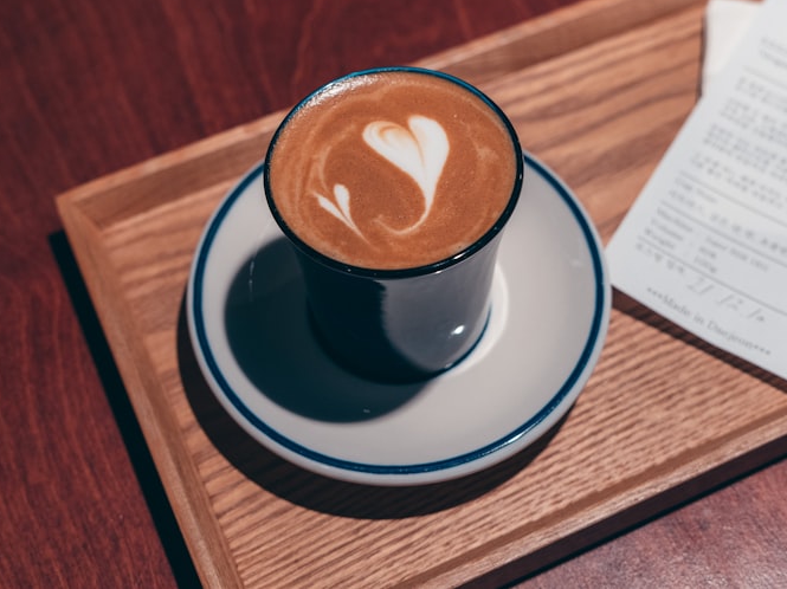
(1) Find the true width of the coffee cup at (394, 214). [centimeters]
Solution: 7.8
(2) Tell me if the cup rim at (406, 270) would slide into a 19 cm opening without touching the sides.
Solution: yes
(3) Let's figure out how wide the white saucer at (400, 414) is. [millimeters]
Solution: 141
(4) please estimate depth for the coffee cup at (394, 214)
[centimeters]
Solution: 43.8
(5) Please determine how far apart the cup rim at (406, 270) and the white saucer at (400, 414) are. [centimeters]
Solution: 7.7
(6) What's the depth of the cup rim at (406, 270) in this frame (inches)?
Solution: 16.3
